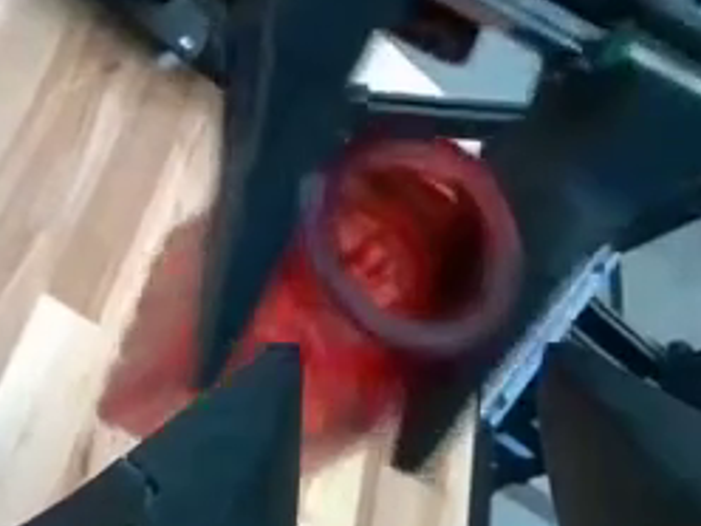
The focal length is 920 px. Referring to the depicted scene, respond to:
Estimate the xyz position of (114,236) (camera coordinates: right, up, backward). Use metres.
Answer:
(-0.128, 0.015, -0.496)

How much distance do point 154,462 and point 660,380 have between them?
32.83 inches

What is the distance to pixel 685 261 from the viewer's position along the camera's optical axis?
3548 millimetres

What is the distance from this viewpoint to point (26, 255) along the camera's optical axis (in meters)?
0.451

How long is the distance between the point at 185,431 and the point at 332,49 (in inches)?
2.92

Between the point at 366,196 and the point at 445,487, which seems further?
the point at 445,487

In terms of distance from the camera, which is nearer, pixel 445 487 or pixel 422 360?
pixel 422 360

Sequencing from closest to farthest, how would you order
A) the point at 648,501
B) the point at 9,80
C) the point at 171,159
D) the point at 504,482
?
the point at 648,501
the point at 9,80
the point at 171,159
the point at 504,482

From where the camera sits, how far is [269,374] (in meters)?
0.094

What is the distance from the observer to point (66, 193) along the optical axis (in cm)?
48.3

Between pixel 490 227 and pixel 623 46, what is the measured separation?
0.037m

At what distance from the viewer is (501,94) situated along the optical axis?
0.634 metres

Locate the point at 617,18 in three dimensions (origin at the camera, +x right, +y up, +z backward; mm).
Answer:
(45, 41, -153)

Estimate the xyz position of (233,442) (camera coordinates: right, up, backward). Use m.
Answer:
(-0.010, -0.015, -0.078)

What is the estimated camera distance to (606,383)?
9.3cm

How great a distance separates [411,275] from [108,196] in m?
0.379

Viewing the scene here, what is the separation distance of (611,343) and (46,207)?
52.9 centimetres

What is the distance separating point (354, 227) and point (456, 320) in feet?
0.074

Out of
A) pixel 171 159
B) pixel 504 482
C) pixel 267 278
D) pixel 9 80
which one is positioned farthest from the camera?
pixel 504 482

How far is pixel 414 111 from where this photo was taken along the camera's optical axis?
0.606 metres

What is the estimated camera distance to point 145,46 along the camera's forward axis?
1.866 ft

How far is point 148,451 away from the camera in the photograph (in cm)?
7.7

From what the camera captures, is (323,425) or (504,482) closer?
(323,425)
